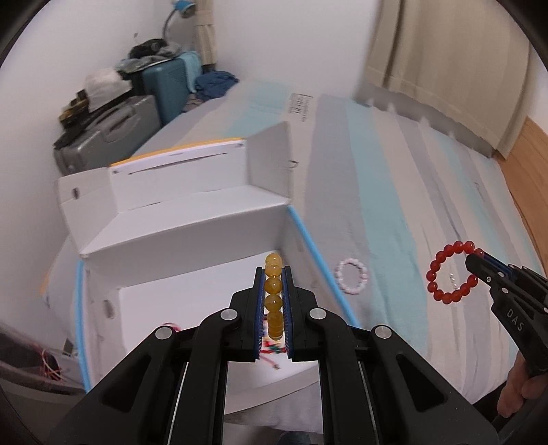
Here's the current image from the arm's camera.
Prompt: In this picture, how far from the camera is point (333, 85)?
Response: 94.6cm.

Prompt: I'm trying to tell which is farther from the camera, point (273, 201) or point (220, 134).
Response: Point (220, 134).

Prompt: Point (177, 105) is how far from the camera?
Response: 80.4cm.

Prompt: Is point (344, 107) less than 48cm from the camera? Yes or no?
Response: No.

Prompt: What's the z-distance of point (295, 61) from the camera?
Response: 87.5cm.

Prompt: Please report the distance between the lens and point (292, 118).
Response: 78.7cm.

